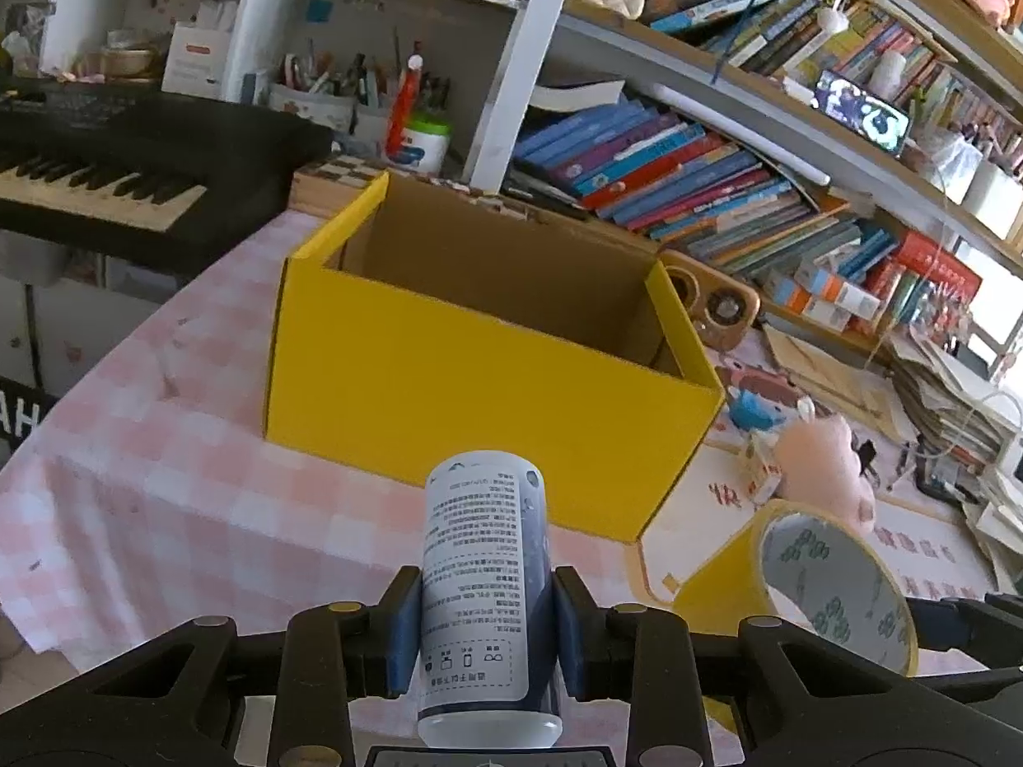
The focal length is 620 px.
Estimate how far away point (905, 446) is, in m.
0.692
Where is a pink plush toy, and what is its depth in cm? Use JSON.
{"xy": [818, 460], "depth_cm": 43.6}
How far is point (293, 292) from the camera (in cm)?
29.4
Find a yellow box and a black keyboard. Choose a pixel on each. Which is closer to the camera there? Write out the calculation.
Yellow box: pixel (438, 325), depth ≈ 30.0 cm
Black keyboard: pixel (163, 180), depth ≈ 57.3 cm
Compare the depths: 30.0 < 57.3
Closer to the camera: yellow box
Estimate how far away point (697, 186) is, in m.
0.819
